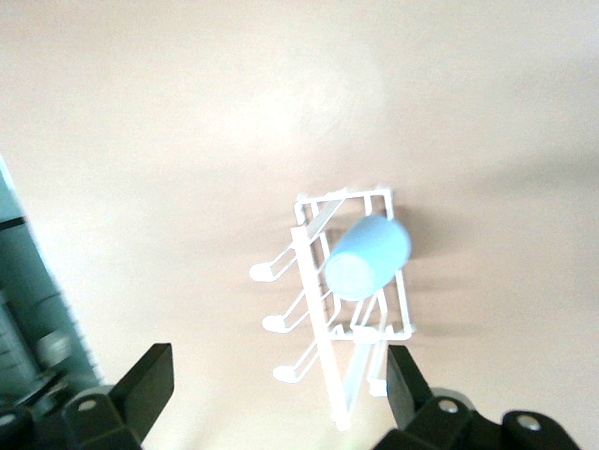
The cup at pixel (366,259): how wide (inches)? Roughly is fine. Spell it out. Three inches
